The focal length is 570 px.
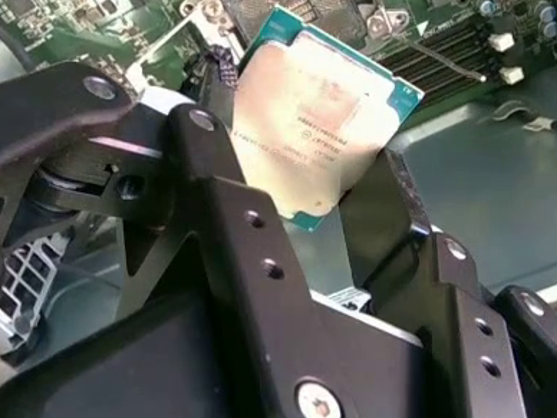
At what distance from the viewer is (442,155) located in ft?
1.007

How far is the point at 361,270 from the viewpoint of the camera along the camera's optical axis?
0.478 ft

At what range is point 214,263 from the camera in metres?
0.083

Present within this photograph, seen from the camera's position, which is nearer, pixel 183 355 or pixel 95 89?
pixel 183 355

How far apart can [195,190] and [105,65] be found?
0.772 ft

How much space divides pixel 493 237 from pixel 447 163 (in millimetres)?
66

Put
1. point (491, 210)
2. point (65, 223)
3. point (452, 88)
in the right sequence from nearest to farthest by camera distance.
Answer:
point (65, 223), point (491, 210), point (452, 88)

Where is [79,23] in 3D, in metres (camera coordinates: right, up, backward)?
(-0.104, 0.097, -0.289)

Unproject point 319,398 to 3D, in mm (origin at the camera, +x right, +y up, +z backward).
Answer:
(5, -22, -67)

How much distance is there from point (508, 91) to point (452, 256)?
22.3 cm

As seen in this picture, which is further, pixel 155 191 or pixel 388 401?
pixel 155 191

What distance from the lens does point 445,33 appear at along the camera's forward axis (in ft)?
0.974

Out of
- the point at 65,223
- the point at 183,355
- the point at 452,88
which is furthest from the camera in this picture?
the point at 452,88

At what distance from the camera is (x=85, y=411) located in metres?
0.059

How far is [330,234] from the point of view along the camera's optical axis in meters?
0.307

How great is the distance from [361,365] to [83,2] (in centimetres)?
26.0

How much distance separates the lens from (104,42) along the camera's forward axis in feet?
0.970

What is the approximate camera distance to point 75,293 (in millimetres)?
376

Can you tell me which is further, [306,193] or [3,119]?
[306,193]

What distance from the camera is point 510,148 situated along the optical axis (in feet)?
0.938

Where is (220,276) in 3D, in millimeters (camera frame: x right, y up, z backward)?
(-8, -9, -80)

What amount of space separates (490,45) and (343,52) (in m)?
0.179

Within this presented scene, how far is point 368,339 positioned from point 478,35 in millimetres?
246
